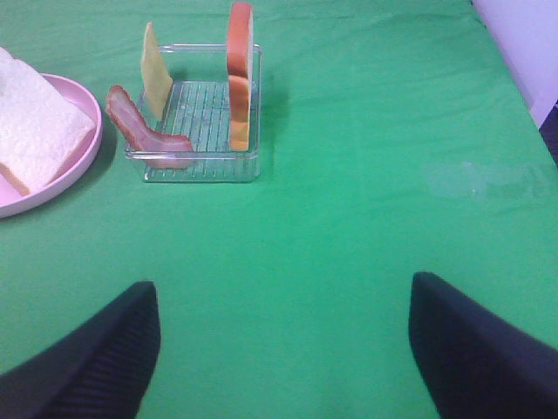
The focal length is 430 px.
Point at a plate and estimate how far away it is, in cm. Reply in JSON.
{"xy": [12, 202], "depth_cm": 40.8}
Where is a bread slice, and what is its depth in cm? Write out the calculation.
Position in the image: (241, 22)
Edge pixels: (228, 76), (251, 76)
Size in pixels = 251 - 228 = 23 px
Actual size ~ 2.2 cm
Depth = focal length * actual size / size in pixels = 430 * 2.2 / 23 = 41.1 cm
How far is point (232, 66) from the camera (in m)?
0.408
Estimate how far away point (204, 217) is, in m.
0.434
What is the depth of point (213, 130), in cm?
51.3
